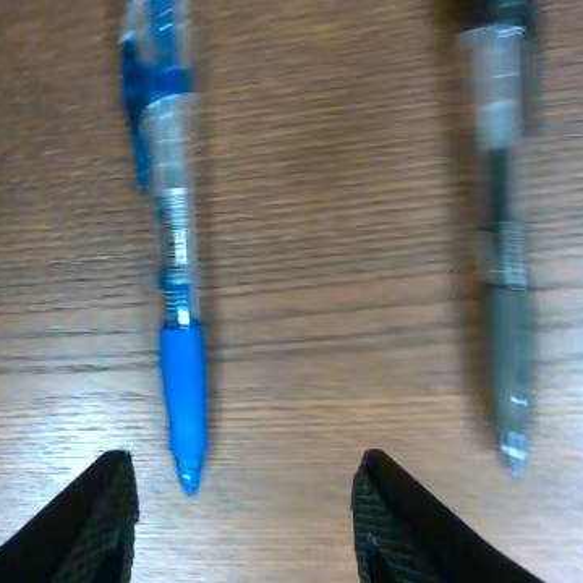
Relative to the blue pen located at (157, 25), is steering to the right a move away from or toward it?
Answer: Away from.
If the blue pen located at (157, 25) were slid straight toward the grey pen located at (502, 29), would it move right or left across the image?
Answer: Right.
Would a gripper starting at the right edge of the image have less or more risk of hitting the grey pen located at (502, 29) than one at the left edge?
Answer: More.
